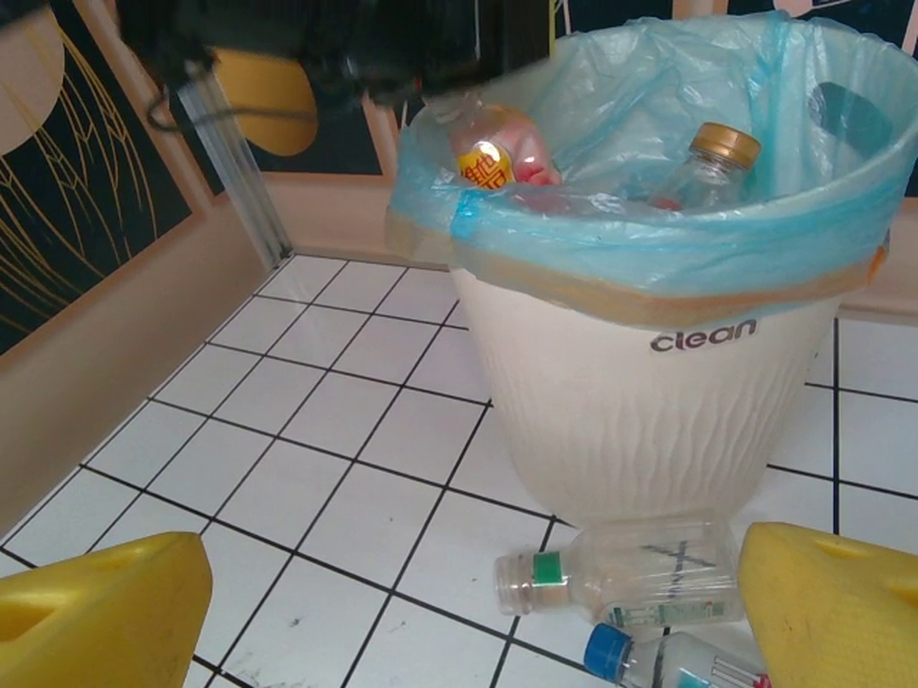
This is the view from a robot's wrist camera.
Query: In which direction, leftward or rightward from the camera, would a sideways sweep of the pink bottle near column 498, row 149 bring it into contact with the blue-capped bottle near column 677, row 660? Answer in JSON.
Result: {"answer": "rightward"}
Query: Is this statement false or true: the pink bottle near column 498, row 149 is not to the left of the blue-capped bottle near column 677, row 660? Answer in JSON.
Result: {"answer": "false"}
